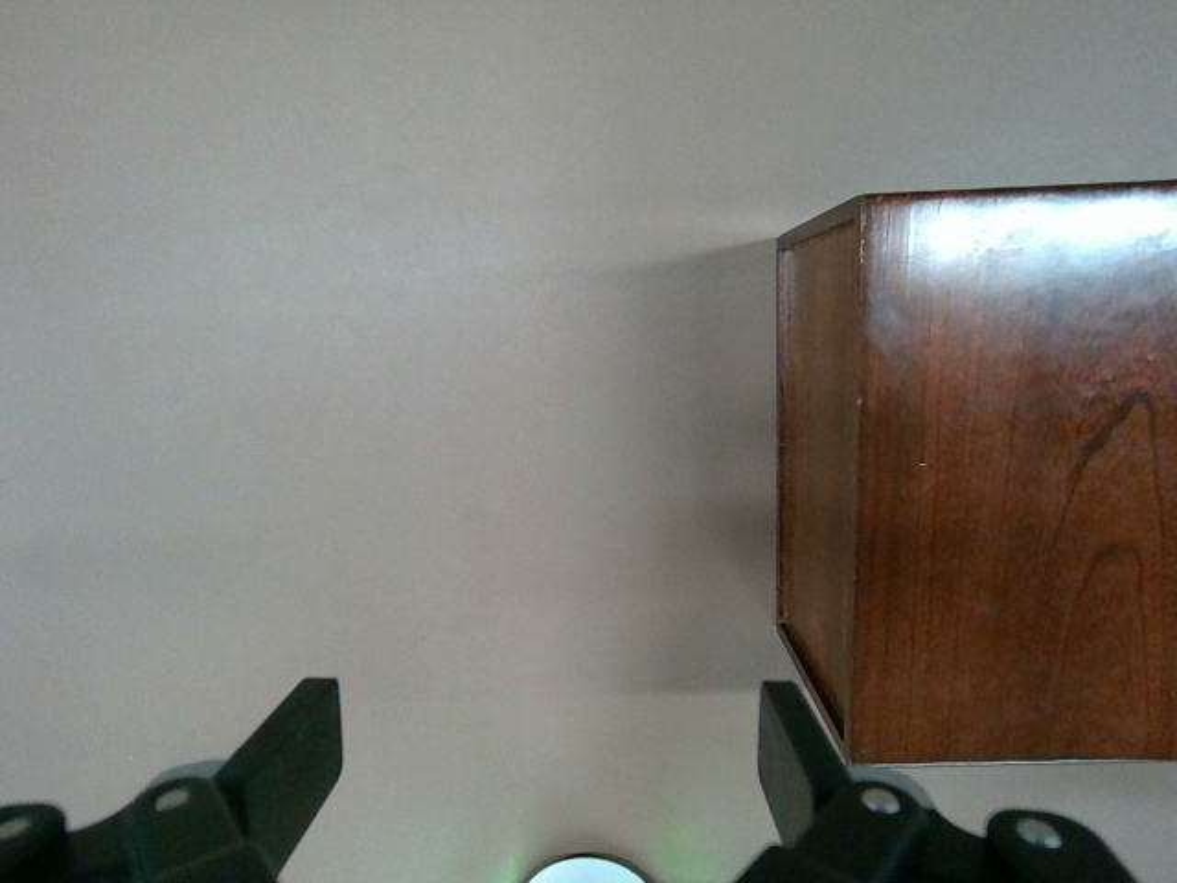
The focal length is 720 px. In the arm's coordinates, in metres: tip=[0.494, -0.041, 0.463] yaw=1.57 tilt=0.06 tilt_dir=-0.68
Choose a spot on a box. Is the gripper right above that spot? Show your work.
Box: pixel (984, 470)
Where the gripper would land: (604, 447)
Error right in the image ≈ 0.224 m
Error up in the image ≈ 0.012 m, ignoring height (the point only appears below the landing spot because of the viewpoint)
Image right, in the arm's axes = (cos(yaw), sin(yaw)) = (cos(1.57), sin(1.57)) = (0.001, 1.000)
Image up, in the arm's axes = (-sin(yaw), cos(yaw)) = (-1.000, 0.001)
Move = error right × image right + error up × image up = 0.224 × (0.001, 1.000) + 0.012 × (-1.000, 0.001) = (-0.012, 0.224) m
New position = tip + move = (0.494, -0.041) + (-0.012, 0.224) = (0.482, 0.183) m
Length of the move = √((-0.012)² + 0.224²) = 0.224 m
Lined up (within 0.02 m)? 0.224 ≥ 0.02, so no
